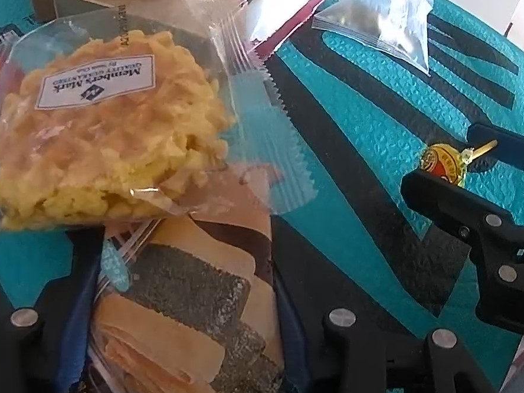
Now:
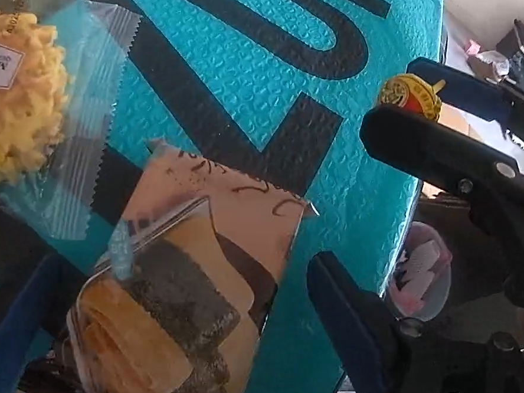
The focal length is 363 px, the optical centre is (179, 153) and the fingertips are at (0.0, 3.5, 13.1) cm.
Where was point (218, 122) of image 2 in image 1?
[385, 209]
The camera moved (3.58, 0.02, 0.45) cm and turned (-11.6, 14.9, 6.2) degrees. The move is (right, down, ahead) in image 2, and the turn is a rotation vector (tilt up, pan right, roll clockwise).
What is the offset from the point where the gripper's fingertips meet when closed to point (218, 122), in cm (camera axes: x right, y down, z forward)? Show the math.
In image 1: (385, 209)
Lens distortion: too large to triangulate
Estimated depth: about 15.8 cm
Right of the camera = (x - centre x) * depth / focal length = (218 - 179) * 15.8 / 363 = 1.7 cm
Down from the camera = (y - centre y) * depth / focal length = (122 - 153) * 15.8 / 363 = -1.3 cm
Offset = (right, down, depth) - fingertips = (1.7, -1.3, 15.8) - (0.0, 3.5, 13.1) = (1.7, -4.8, 2.7) cm
Would the fingertips close on that exact spot? no
